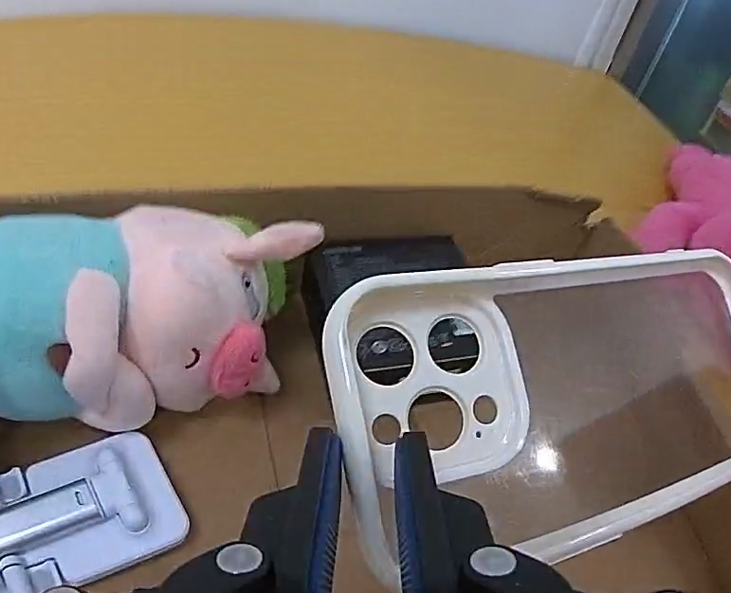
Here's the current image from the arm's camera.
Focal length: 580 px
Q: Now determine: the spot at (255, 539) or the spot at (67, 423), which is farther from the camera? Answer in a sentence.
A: It's the spot at (67, 423).
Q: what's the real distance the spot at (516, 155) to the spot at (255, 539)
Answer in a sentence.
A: It comes to 22.9 inches.
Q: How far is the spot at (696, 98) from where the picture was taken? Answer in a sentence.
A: The spot at (696, 98) sits about 32.9 inches away.
